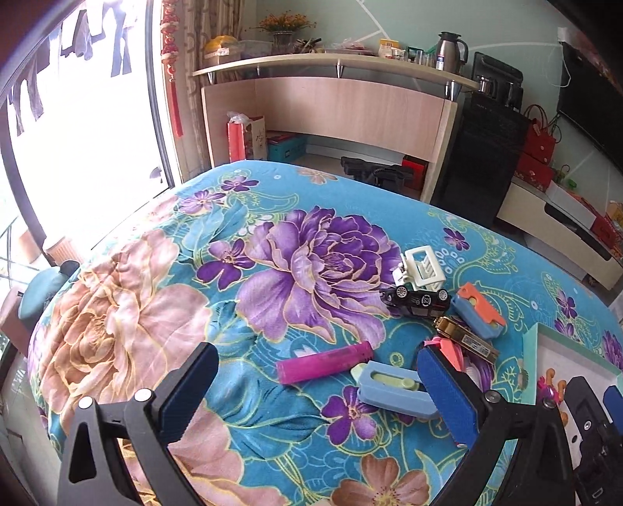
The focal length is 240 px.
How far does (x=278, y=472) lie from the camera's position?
0.415ft

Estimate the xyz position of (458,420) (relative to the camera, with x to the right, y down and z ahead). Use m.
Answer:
(0.053, 0.054, 0.065)

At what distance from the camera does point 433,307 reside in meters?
0.209

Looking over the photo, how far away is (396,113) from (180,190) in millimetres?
1221

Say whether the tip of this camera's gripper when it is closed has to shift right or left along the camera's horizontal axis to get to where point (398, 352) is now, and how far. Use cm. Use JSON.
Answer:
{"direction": "right", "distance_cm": 7.6}

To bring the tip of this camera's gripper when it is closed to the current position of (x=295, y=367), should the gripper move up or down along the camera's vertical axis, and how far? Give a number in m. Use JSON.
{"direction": "down", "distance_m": 0.039}

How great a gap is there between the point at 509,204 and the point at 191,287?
1.430 metres

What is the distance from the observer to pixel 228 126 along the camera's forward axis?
3.902 ft

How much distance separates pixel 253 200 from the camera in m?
0.359

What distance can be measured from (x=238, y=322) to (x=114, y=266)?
8.01 inches

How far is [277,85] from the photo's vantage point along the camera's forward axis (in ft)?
3.878

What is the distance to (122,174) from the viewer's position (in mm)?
1141

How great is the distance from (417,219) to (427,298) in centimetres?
17.4

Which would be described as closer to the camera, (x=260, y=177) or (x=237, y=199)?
(x=237, y=199)

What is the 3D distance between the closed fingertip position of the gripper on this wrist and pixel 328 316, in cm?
9.6

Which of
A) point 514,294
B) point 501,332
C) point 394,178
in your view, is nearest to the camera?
point 501,332

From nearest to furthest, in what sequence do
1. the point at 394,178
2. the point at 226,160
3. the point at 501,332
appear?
the point at 501,332 → the point at 394,178 → the point at 226,160

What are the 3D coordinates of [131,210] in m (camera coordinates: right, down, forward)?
(-1.321, -0.460, 1.294)

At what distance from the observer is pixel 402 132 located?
1.120 meters

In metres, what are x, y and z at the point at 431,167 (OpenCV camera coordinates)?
(0.544, -0.503, 0.953)

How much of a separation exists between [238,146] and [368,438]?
4.677 ft

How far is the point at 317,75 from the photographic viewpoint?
118.6 centimetres

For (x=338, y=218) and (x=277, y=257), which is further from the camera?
(x=338, y=218)

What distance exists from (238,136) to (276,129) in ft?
1.355

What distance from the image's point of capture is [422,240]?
0.305 m

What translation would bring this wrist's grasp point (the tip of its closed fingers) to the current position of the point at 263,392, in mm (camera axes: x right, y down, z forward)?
(-42, 59, 40)

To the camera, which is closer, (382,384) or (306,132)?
(382,384)
